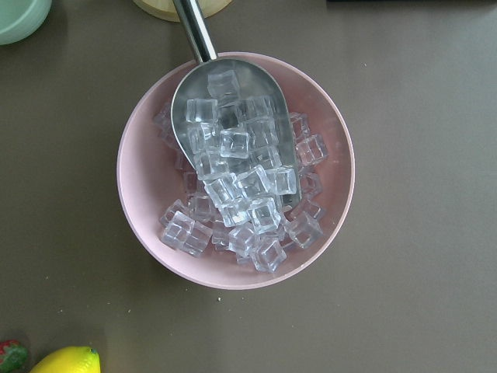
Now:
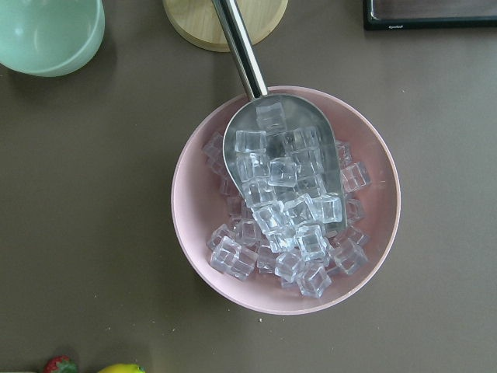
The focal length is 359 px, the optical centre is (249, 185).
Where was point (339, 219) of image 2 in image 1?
[294, 191]
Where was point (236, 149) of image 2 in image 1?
[187, 119]
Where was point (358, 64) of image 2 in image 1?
[320, 37]
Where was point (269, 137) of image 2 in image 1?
[222, 108]
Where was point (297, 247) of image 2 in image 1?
[250, 221]
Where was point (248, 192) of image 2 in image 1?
[200, 164]
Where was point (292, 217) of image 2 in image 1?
[244, 190]
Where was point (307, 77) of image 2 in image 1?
[267, 49]
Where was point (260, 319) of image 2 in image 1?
[219, 298]
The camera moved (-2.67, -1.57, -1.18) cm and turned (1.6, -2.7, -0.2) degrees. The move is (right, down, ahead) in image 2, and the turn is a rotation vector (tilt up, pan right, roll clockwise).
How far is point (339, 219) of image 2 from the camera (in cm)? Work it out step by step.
Match in image 1: (294, 191)
Lens distortion: small
Corrected for the turn = (294, 191) rotated by (-1.6, 2.7, 0.2) degrees = (311, 201)
Disparity in x = 311 − 339 = -28 px
Pixels from centre = 311 − 249 = 62 px
Depth = (focal length × move right − pixels from centre × move ahead) / disparity = (359 × (-2.67) − 62 × (-1.18)) / (-28) = (-958.53 − (-73.16)) / (-28) = -885.37 / (-28) = 31.6 cm
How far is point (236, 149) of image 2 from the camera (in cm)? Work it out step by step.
Match in image 1: (187, 119)
Lens distortion: small
Corrected for the turn = (187, 119) rotated by (-1.6, 2.7, 0.2) degrees = (205, 130)
Disparity in x = 205 − 236 = -31 px
Pixels from centre = 205 − 249 = -44 px
Depth = (focal length × move right − pixels from centre × move ahead) / disparity = (359 × (-2.67) − (-44) × (-1.18)) / (-31) = (-958.53 − 51.92) / (-31) = -1010.45 / (-31) = 32.6 cm
